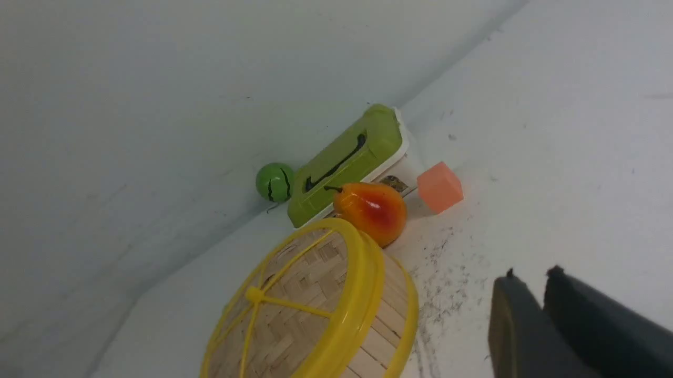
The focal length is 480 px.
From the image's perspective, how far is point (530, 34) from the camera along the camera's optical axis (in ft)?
2.170

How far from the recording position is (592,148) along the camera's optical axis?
43.3 centimetres

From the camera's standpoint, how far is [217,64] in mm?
819

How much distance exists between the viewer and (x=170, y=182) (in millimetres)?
977

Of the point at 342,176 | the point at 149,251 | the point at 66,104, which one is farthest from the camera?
the point at 149,251

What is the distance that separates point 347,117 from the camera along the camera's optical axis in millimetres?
884

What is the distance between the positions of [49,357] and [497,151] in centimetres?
134.5

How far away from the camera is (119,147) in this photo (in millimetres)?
916

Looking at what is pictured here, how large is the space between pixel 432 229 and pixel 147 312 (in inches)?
31.27

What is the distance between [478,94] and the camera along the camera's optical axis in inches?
26.04

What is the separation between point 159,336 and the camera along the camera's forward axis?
90.2cm

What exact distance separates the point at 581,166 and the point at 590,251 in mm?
97

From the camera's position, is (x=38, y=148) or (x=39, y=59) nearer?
(x=39, y=59)

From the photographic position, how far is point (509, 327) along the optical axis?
0.088 meters

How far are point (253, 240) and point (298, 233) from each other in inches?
17.02

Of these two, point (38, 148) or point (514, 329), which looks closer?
point (514, 329)

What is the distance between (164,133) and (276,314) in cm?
58.5

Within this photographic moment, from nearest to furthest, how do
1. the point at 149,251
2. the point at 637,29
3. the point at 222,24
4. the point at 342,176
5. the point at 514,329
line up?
the point at 514,329, the point at 637,29, the point at 342,176, the point at 222,24, the point at 149,251

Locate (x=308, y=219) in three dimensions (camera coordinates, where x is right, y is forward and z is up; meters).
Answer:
(-0.050, 0.631, -0.029)

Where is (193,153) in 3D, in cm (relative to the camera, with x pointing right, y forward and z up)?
(-29.9, 93.3, 8.6)

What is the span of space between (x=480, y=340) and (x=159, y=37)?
68.9 centimetres

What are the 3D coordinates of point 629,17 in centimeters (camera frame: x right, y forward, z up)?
(30.3, 51.3, 19.4)

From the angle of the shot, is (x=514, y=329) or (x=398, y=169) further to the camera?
(x=398, y=169)
